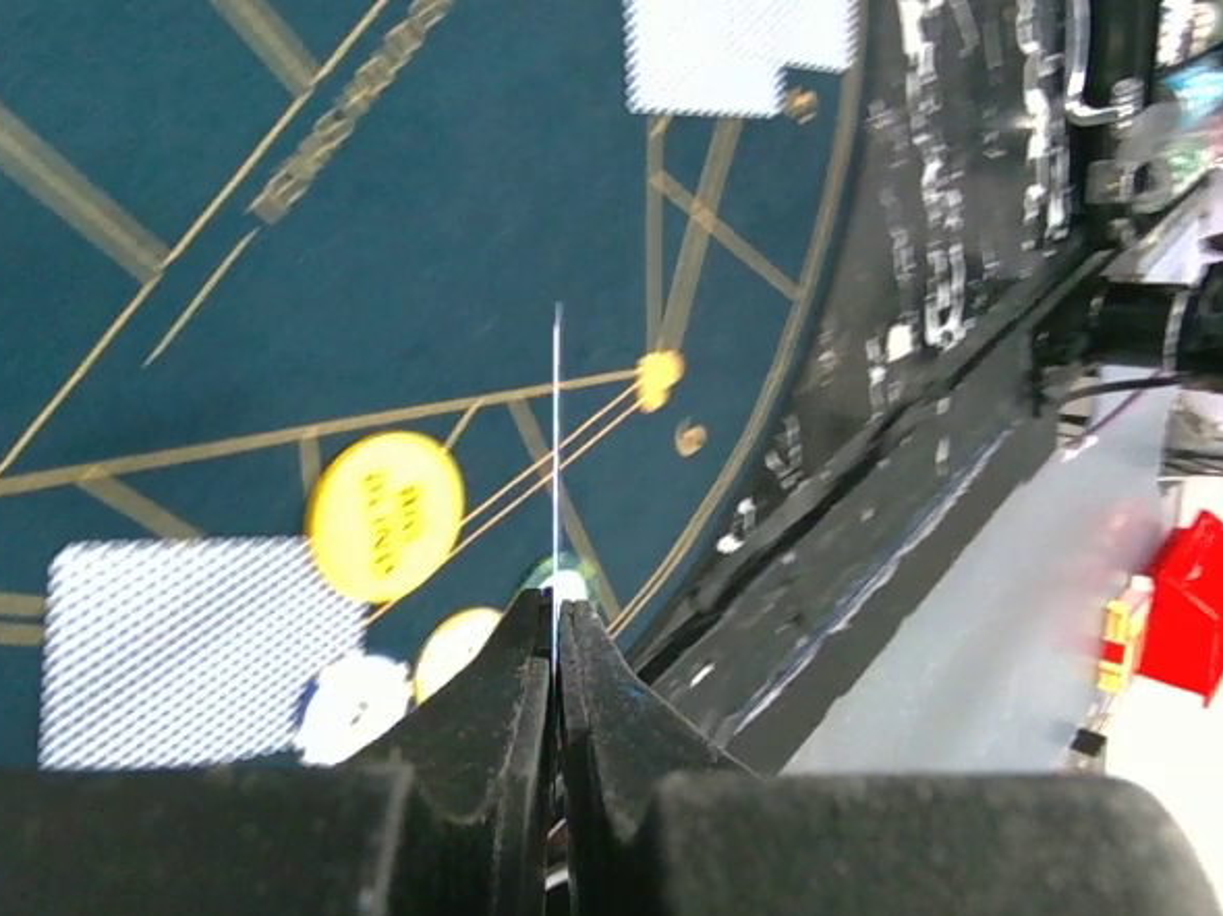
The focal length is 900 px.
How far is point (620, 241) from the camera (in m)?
0.319
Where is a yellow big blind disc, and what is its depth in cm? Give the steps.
Position in the image: (386, 498)
Edges: (325, 575), (447, 454)
Apparent size = √((447 - 325)² + (575 - 454)²) = 172 px
Physical size ≈ 5.3 cm
Distance = focal length · physical size / apparent size = 900 · 5.3 / 172 = 27.7 cm
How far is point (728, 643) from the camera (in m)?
0.437
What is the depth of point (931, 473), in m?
0.552
